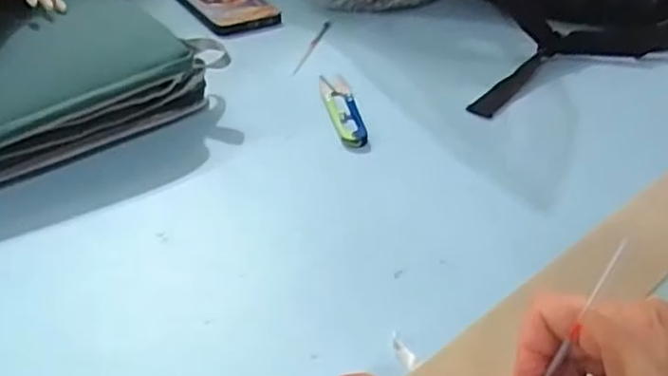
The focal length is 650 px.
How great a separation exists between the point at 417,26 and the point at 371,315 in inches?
15.67

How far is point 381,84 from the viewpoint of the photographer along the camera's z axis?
60.0 centimetres

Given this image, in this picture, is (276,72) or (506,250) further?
(276,72)

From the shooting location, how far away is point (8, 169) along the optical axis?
1.485 ft

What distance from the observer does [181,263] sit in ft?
1.343

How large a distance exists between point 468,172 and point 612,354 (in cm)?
23.6

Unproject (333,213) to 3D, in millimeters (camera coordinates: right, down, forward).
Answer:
(0, 18, 454)

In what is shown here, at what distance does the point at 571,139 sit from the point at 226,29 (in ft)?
1.143

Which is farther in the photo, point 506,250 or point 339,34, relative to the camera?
point 339,34

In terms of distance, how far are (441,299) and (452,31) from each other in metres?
0.370

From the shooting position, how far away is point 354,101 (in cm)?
57.1

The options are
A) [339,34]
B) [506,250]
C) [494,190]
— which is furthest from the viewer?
[339,34]

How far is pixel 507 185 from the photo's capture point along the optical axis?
48.6 cm

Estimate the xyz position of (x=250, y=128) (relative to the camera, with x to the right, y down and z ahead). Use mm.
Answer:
(-68, -49, 529)

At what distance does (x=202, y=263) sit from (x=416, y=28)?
1.279 feet

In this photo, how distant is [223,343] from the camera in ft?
1.206

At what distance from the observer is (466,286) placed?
0.406 meters

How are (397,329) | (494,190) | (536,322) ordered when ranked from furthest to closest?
1. (494,190)
2. (397,329)
3. (536,322)

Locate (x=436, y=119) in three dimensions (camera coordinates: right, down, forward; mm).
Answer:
(89, -60, 560)

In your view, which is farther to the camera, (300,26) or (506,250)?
(300,26)

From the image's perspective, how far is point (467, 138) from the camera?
0.539 metres

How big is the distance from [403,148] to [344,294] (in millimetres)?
165

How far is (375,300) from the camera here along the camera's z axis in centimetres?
39.6
